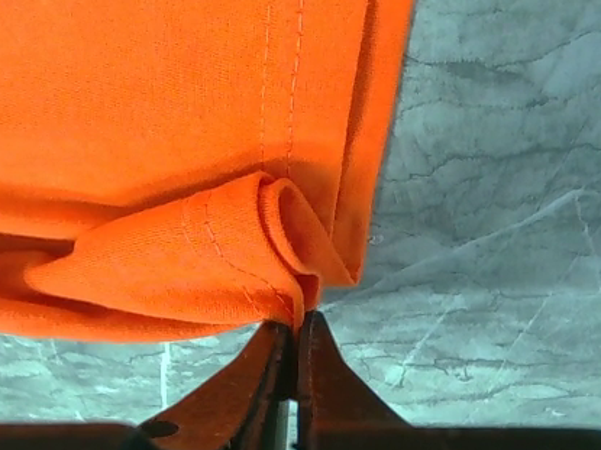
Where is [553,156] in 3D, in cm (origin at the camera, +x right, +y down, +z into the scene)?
(5.1, -1.4, 11.3)

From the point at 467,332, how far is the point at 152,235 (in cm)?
8.7

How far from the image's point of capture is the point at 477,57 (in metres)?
0.103

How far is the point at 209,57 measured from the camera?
0.367 ft

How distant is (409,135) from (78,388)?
17.3 cm

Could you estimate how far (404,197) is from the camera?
128 millimetres

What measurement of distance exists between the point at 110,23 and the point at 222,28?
22mm

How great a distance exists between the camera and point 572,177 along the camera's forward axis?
11.6 cm

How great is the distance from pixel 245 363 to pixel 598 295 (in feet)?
0.293

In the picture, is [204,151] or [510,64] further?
[204,151]

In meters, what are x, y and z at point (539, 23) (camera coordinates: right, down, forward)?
(0.041, -0.034, 0.097)

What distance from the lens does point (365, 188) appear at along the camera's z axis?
12.6 centimetres

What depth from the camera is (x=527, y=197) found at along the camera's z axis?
0.397 ft

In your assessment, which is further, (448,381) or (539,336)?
(448,381)

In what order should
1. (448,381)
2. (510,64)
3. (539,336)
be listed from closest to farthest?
(510,64), (539,336), (448,381)

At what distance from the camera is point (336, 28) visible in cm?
10.3

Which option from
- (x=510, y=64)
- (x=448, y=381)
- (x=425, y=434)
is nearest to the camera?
(x=425, y=434)

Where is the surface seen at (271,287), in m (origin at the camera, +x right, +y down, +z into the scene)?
(-0.007, 0.015, 0.133)

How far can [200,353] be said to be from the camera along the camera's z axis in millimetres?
188

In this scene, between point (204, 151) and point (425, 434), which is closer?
point (425, 434)

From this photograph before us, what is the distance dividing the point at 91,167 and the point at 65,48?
0.029 metres

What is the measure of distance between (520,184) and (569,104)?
2.0cm

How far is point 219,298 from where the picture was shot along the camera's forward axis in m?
0.142
